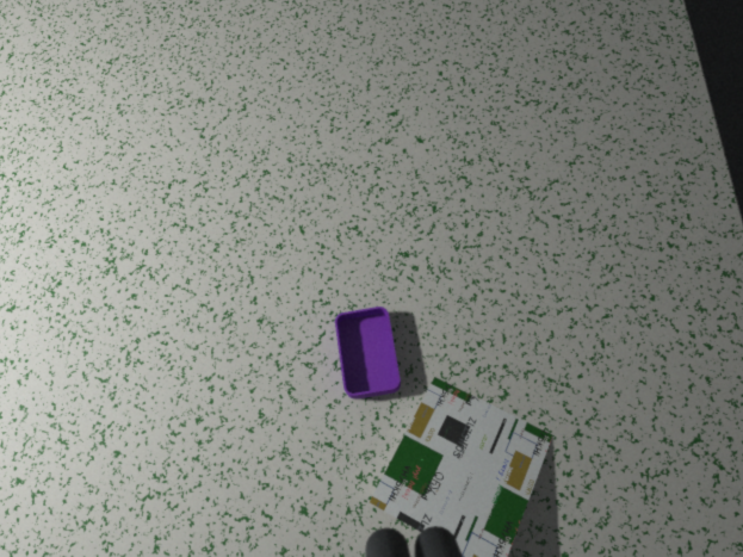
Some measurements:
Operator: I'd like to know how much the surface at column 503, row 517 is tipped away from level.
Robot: Approximately 15°.
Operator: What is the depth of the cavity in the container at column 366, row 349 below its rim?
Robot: Approximately 1.2 cm.
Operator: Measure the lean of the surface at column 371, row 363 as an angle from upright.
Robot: Approximately 90°.
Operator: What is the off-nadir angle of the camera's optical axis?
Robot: Approximately 22°.
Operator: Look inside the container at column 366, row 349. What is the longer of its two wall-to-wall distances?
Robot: Approximately 6.0 cm.
